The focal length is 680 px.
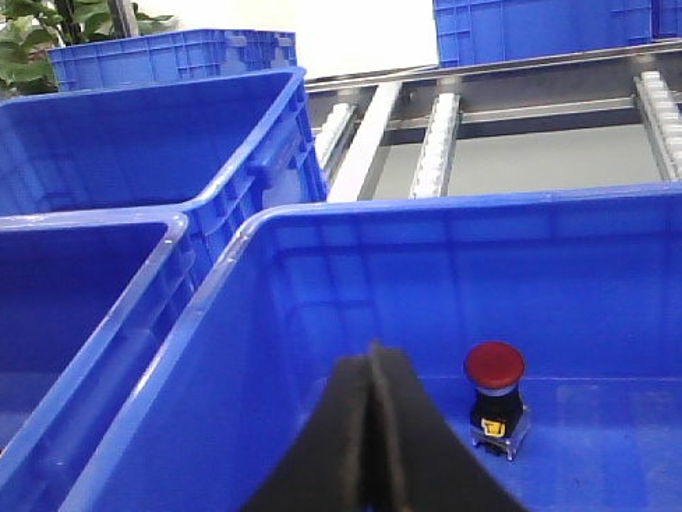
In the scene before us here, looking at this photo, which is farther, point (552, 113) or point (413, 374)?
point (552, 113)

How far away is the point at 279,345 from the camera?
1.676 ft

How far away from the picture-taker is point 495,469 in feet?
1.517

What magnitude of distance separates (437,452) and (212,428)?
0.346 m

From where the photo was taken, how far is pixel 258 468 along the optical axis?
465 mm

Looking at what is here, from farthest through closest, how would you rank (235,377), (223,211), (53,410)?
1. (223,211)
2. (235,377)
3. (53,410)

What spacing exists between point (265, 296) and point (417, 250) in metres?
0.113

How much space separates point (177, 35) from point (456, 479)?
61.00 inches

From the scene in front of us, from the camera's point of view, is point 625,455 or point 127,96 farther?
point 127,96

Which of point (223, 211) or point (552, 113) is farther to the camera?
point (552, 113)

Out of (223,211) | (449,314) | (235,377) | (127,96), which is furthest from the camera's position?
(127,96)

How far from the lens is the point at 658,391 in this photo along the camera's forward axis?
48.3 centimetres

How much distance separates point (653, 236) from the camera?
42.8 centimetres

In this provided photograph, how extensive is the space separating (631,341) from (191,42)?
49.54 inches

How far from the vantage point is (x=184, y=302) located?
49.2cm

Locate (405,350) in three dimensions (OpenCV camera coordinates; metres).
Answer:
(0.050, 0.073, 0.530)

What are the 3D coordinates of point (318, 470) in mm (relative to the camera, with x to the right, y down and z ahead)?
(-3, 25, 80)

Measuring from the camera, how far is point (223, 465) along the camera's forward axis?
0.420 meters

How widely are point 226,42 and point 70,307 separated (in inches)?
44.48

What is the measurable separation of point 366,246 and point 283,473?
0.406 metres

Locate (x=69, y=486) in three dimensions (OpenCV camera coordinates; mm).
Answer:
(-137, 115, 360)

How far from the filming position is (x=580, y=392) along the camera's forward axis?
49.7 centimetres

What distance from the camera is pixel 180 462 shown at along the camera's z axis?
375 millimetres
